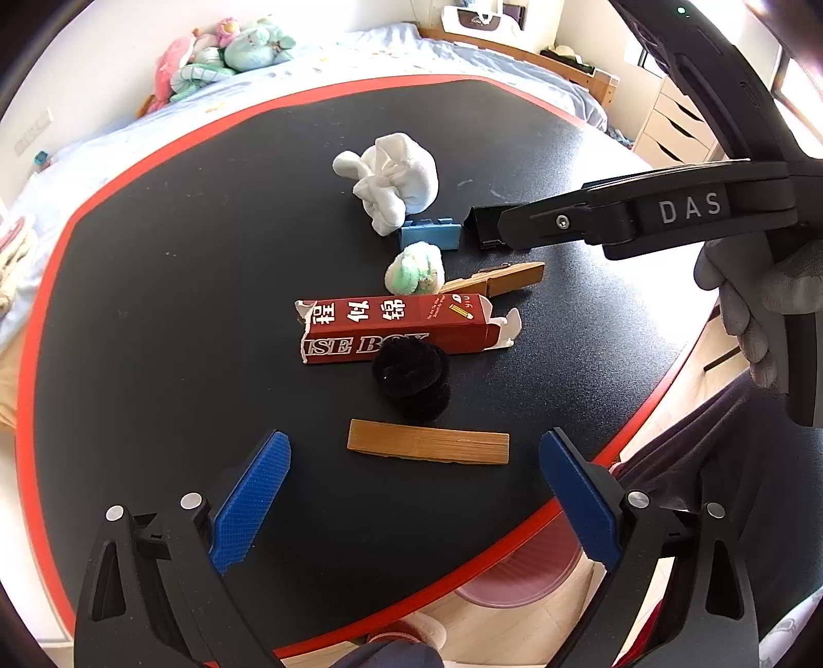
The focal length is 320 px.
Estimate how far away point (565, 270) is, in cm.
16.5
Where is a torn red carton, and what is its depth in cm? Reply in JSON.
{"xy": [344, 330], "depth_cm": 12.0}
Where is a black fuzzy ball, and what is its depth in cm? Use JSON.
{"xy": [410, 369], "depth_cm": 11.3}
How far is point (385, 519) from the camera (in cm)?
10.2
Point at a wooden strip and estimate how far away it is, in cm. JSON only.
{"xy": [384, 439], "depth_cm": 11.1}
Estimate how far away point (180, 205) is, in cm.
18.2
